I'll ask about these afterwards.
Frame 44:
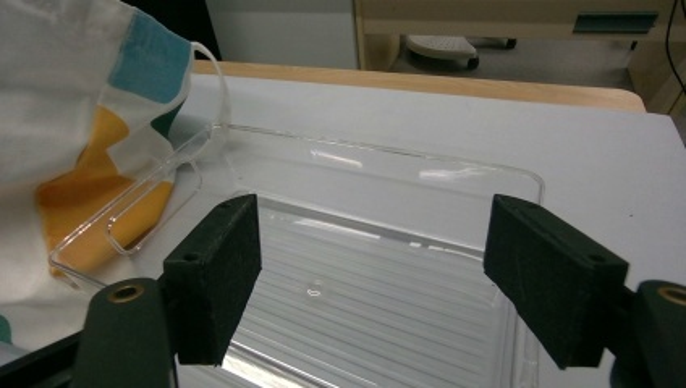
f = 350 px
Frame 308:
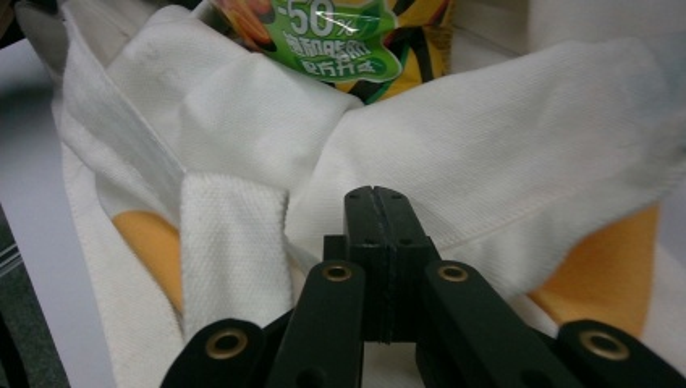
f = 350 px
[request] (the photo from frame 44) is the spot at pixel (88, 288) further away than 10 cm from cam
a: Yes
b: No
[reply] a
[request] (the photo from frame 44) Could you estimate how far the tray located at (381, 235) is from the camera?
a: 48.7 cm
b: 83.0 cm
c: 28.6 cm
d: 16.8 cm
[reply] c
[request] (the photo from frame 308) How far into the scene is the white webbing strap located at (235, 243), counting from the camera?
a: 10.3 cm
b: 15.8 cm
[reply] a
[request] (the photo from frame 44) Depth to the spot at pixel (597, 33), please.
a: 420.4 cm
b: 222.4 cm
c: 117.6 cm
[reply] c
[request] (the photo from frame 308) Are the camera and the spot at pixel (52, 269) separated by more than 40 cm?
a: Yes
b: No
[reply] b
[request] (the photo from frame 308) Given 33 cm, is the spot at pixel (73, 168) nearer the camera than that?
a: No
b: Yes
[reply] b
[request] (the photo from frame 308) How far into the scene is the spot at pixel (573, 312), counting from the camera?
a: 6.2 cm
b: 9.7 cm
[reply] b
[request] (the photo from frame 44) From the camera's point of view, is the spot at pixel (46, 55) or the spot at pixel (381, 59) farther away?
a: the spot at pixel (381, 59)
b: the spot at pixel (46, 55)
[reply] a
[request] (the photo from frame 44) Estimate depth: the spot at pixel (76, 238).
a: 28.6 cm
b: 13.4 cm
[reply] a
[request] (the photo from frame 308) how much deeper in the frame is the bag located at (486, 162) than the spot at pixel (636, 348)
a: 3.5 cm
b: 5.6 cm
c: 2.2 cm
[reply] b
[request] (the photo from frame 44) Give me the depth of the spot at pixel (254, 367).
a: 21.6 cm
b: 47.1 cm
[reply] a
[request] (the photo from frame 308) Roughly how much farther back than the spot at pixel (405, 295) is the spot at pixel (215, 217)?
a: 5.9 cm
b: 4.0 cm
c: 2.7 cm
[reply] c
